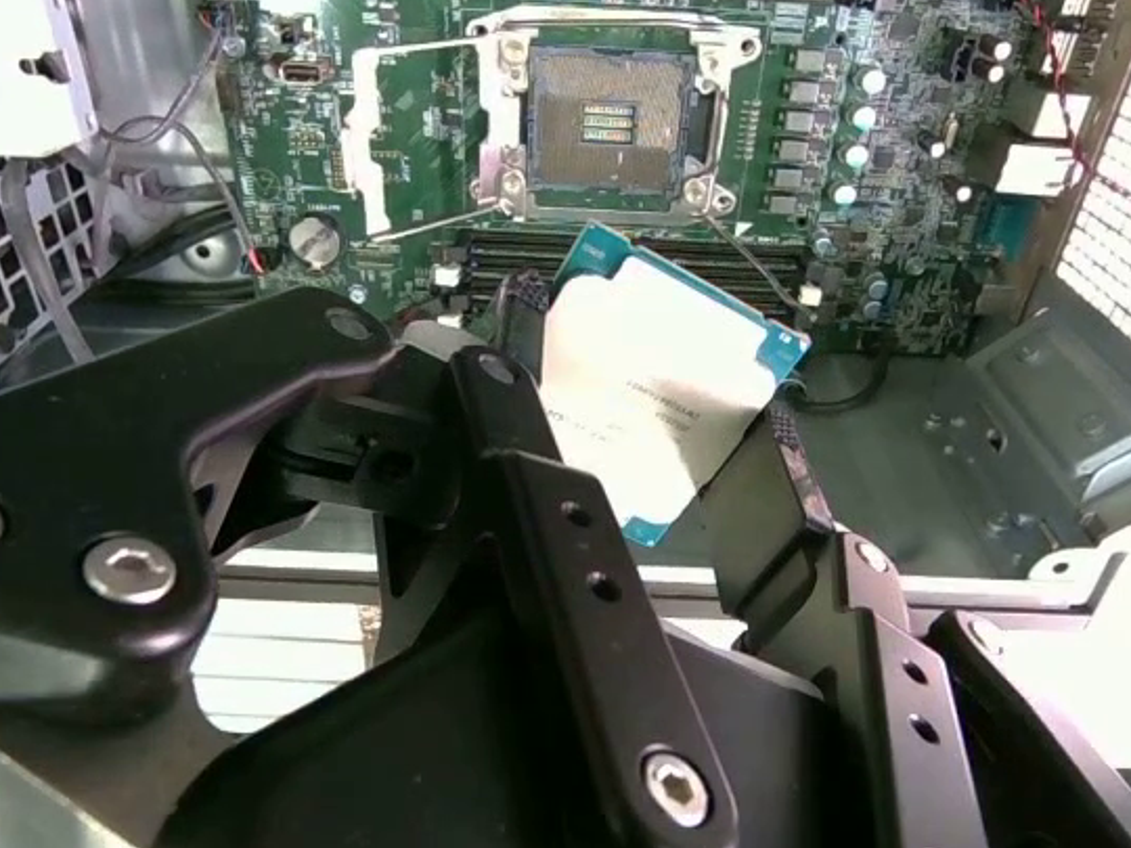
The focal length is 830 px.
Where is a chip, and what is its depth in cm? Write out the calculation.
Position in the image: (606, 122)
Endpoints: (527, 117), (684, 124)
Apparent size = sqrt((684 - 527)^2 + (124 - 117)^2) = 157 px
True size: about 5.7 cm
Distance = focal length * true size / apparent size = 830 * 5.7 / 157 = 30.1 cm
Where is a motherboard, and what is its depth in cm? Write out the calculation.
Position in the image: (838, 112)
Endpoints: (233, 148), (1067, 148)
Apparent size = 1067 - 233 = 834 px
True size: about 29.8 cm
Distance = focal length * true size / apparent size = 830 * 29.8 / 834 = 29.7 cm
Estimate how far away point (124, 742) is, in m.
0.07
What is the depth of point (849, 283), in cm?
33.8
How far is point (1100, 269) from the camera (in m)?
0.27
